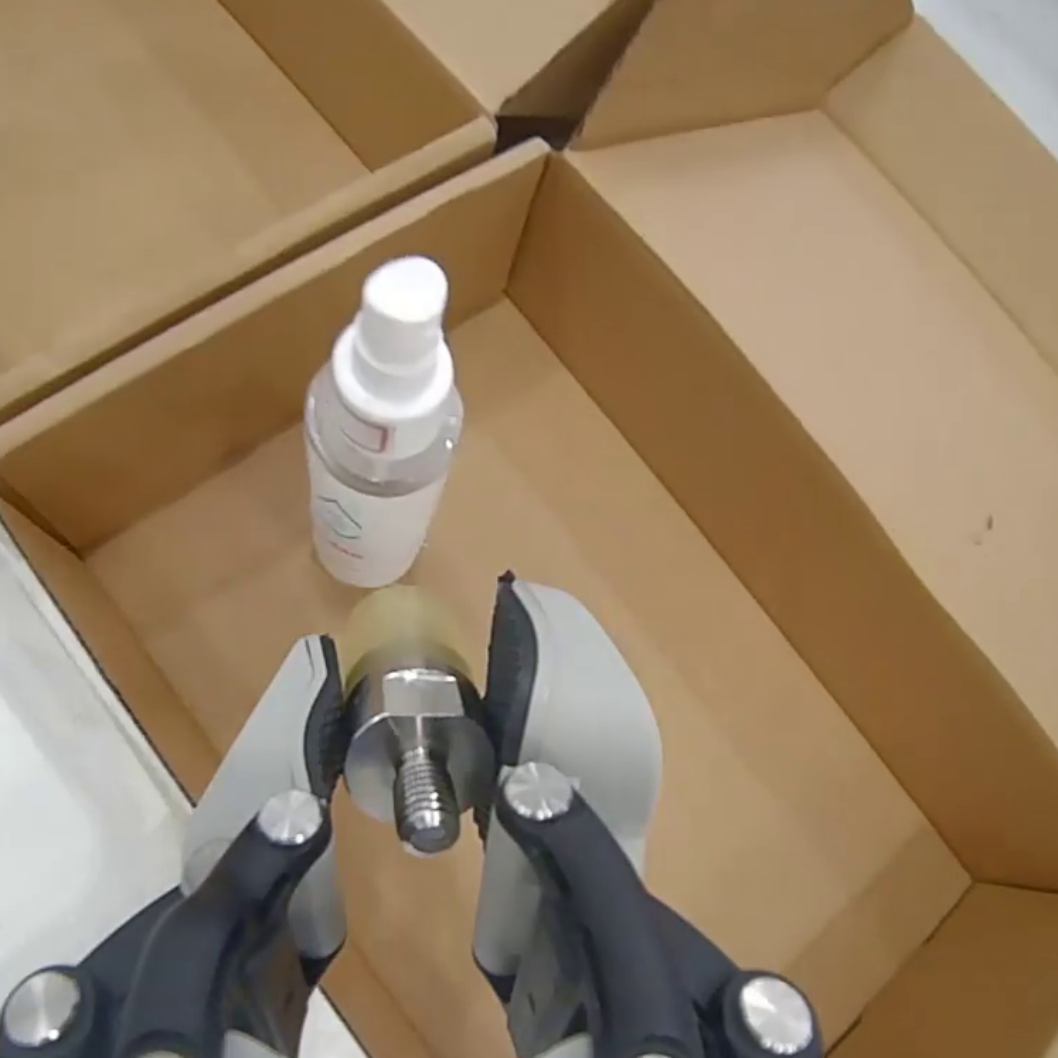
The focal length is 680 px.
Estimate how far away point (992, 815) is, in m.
0.233
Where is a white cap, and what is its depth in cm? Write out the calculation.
Location: (395, 368)
Opposite edges: (386, 264), (396, 419)
Size in the image = √((396 − 386)² + (419 − 264)²) = 155 px
Real size ≈ 3.1 cm
Depth = focal length × real size / size in the image = 680 × 3.1 / 155 = 13.6 cm
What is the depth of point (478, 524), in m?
0.262
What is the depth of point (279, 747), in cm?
10.2
